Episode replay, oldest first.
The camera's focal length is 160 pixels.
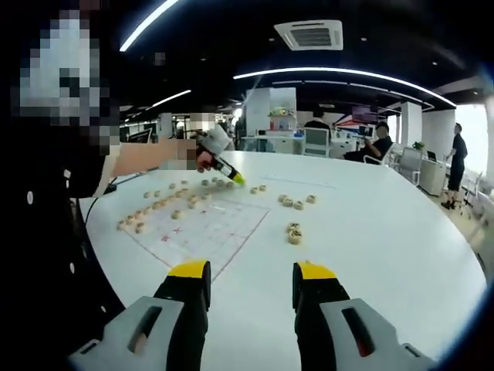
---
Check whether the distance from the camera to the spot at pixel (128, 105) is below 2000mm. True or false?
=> False
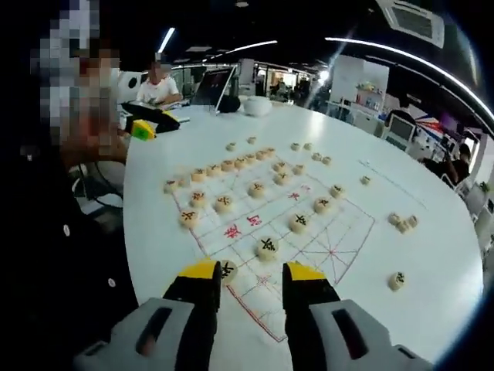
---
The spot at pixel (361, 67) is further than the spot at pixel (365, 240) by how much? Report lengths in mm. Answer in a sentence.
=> From the camera, the spot at pixel (361, 67) is more distant than the spot at pixel (365, 240) by 2414mm.
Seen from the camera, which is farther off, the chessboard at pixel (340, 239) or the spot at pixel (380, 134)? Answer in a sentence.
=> Of the chessboard at pixel (340, 239) and the spot at pixel (380, 134), the camera is farther from the spot at pixel (380, 134).
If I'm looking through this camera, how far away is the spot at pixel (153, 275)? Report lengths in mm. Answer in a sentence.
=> The camera is separated from the spot at pixel (153, 275) by 139mm.
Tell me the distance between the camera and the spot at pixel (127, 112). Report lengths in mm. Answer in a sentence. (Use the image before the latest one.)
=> Measured from the camera, the spot at pixel (127, 112) is 4124mm away.
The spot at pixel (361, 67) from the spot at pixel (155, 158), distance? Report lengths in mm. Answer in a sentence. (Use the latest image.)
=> Taking depth into account, the spot at pixel (361, 67) and the spot at pixel (155, 158) are 4845mm apart.
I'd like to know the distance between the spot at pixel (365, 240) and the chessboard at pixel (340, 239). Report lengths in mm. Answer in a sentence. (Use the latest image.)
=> The real-world distance between the spot at pixel (365, 240) and the chessboard at pixel (340, 239) is approximately 46mm.
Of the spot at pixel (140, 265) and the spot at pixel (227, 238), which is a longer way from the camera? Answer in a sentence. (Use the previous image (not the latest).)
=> As for the spot at pixel (140, 265) and the spot at pixel (227, 238), the farther away is the spot at pixel (227, 238).
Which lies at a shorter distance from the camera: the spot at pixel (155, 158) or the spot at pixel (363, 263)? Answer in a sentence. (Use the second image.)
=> Checking the spot at pixel (155, 158) against the spot at pixel (363, 263), the one with less depth is the spot at pixel (363, 263).
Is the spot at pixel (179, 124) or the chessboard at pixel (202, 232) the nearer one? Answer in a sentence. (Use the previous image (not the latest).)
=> Comparing how far the spot at pixel (179, 124) and the chessboard at pixel (202, 232) are from the camera, the nearer is the chessboard at pixel (202, 232).
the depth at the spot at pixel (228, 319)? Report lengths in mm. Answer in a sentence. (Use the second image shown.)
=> From where the picture was taken, the spot at pixel (228, 319) is about 115mm away.
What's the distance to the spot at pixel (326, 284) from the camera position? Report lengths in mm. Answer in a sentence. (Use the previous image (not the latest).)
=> The spot at pixel (326, 284) is at a depth of 69mm.
